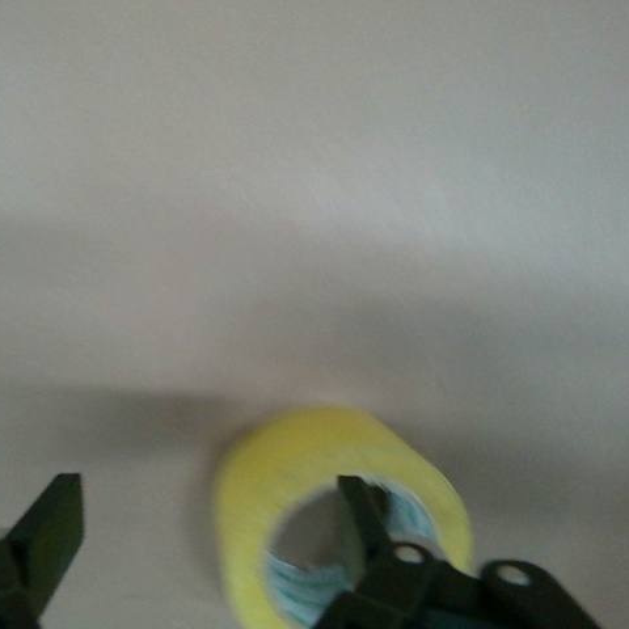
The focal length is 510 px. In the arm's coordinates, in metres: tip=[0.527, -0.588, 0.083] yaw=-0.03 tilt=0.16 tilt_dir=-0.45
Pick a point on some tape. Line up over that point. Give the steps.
Tape: at (286, 464)
Spot straight below the gripper: (194, 422)
Offset right in the picture ≈ 0.034 m
Offset up in the picture ≈ -0.002 m
Picture right, in the arm's axes = (cos(yaw), sin(yaw)) = (cos(-0.03), sin(-0.03)) = (1.000, -0.030)
Picture up, in the arm's axes = (-sin(yaw), cos(yaw)) = (0.030, 1.000)
Move = offset right × picture right + offset up × picture up = 0.034 × (1.000, -0.030) + (-0.002) × (0.030, 1.000) = (0.034, -0.003) m
New position = tip + move = (0.527, -0.588) + (0.034, -0.003) = (0.561, -0.591) m
Length of the move = √(0.034² + (-0.003)²) = 0.034 m
Already lined up (within 0.02 m)? 0.034 ≥ 0.02, so no
